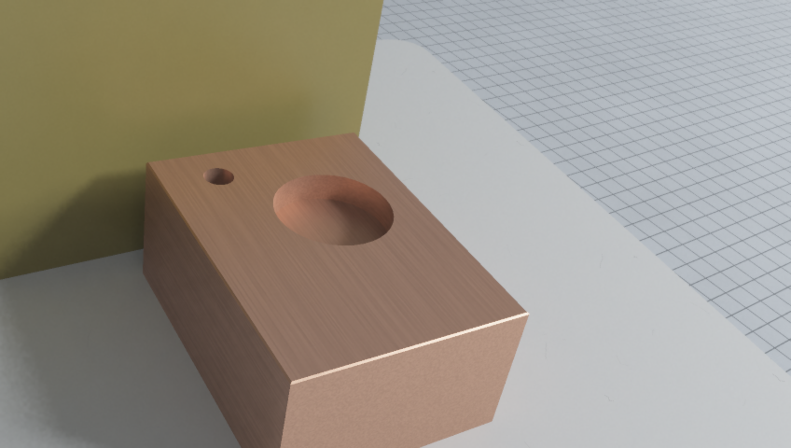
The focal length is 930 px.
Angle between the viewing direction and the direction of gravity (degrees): 56
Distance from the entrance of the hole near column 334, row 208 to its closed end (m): 0.010
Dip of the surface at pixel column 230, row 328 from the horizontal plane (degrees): 90
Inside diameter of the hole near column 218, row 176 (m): 0.010
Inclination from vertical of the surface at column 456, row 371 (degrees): 0
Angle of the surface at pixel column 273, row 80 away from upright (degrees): 0
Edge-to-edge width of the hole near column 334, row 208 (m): 0.038
